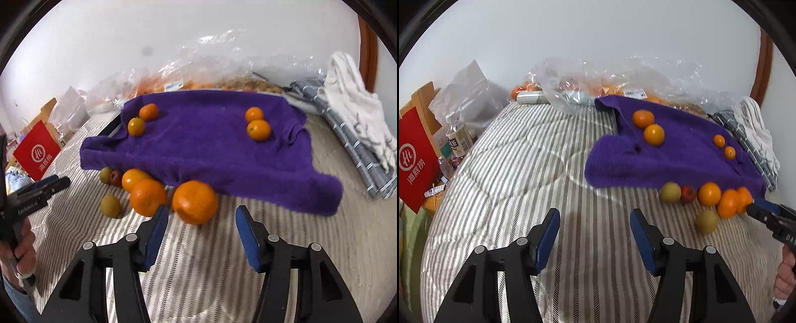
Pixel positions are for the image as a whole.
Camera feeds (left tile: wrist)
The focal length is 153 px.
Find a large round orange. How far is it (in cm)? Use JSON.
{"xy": [195, 202], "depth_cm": 11.7}
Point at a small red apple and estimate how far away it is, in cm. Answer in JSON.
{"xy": [115, 178], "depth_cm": 17.8}
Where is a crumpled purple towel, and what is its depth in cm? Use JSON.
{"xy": [210, 154], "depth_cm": 20.1}
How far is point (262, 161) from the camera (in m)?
0.180
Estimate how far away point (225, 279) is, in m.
0.105
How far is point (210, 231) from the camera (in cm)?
13.8
